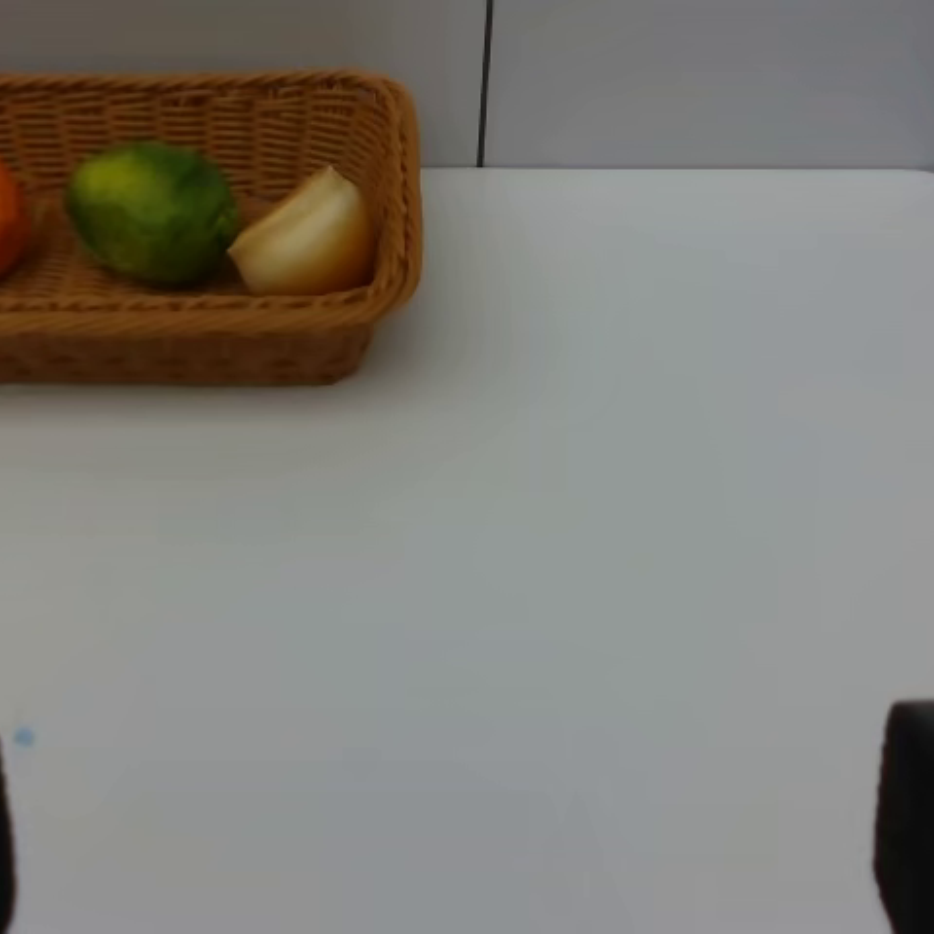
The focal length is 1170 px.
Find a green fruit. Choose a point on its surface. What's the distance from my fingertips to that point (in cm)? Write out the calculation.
Where the fingertips would meet: pixel (448, 776), depth ≈ 12.0 cm
Green fruit: pixel (152, 209), depth ≈ 53.4 cm
Ahead = object depth - fingertip depth = 53.4 - 12.0 = 41.4 cm
Right of the fingertips ≈ -11.8 cm
Down from the fingertips ≈ -15.2 cm
Straight-line distance = √(ahead² + right² + down²) = √(41.4² + (-11.8)² + (-15.2)²) = 45.7 cm
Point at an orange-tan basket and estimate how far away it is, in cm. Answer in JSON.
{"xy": [61, 322], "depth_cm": 48.3}
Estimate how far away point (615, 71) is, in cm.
63.9
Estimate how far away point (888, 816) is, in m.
0.117
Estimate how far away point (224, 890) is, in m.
0.379
